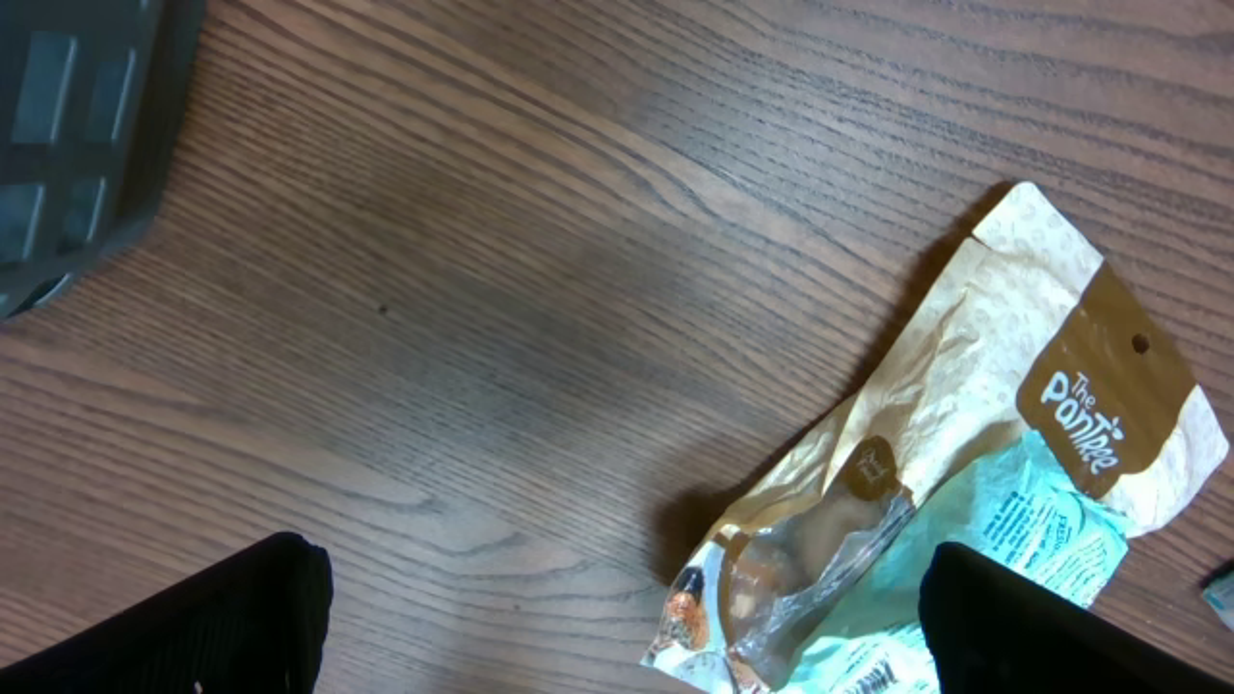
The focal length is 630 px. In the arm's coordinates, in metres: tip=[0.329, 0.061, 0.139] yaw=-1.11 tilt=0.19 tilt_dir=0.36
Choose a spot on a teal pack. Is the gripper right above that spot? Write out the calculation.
Teal pack: pixel (1009, 509)
Where the gripper would land: (608, 337)
Gap right in the picture ≈ 0.128 m
Gap up in the picture ≈ -0.043 m
Picture right, in the arm's axes = (cos(yaw), sin(yaw)) = (cos(-1.11), sin(-1.11)) = (0.445, -0.896)
Picture up, in the arm's axes = (-sin(yaw), cos(yaw)) = (0.896, 0.445)
Move = gap right × picture right + gap up × picture up = 0.128 × (0.445, -0.896) + (-0.043) × (0.896, 0.445) = (0.018, -0.134) m
Goal = tip + move = (0.329, 0.061) + (0.018, -0.134) = (0.347, -0.073) m
Distance to move = √(0.018² + (-0.134)²) = 0.135 m
Lined up (within 0.02 m)? 0.135 ≥ 0.02, so no
